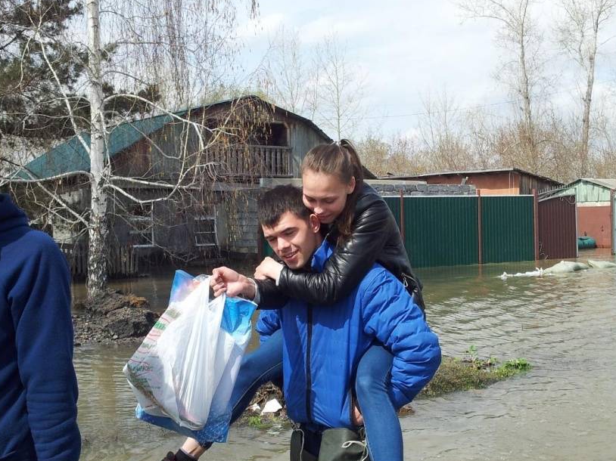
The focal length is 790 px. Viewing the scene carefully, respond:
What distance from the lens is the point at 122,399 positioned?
283 inches

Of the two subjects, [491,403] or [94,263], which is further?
[94,263]

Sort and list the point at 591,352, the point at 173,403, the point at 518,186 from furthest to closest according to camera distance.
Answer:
1. the point at 518,186
2. the point at 591,352
3. the point at 173,403

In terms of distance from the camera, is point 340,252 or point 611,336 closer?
point 340,252

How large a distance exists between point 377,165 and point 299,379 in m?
48.9

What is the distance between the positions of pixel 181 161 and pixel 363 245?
11.2 meters

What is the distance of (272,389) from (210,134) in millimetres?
7268

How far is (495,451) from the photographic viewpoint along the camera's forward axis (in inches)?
216

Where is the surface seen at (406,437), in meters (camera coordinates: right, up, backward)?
(0.73, -1.54, -5.86)

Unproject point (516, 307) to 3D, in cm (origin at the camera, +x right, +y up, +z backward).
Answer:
(353, -132, -1347)

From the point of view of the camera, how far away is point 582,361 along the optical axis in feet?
28.1

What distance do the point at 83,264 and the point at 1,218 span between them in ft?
59.5

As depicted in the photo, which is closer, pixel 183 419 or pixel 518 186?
pixel 183 419

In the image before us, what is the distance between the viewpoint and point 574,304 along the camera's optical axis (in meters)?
13.6

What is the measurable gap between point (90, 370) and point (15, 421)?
21.9 ft

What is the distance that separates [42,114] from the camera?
1388cm

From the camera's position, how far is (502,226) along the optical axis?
25.3 meters

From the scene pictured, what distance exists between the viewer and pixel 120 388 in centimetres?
766

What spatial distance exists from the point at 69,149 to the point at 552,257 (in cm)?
1610

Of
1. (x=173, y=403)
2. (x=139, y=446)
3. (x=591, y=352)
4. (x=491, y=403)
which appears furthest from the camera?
(x=591, y=352)

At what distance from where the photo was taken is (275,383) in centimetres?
337

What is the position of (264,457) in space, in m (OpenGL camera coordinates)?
(-0.30, -1.57, -5.45)

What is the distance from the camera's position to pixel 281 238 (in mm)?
3113
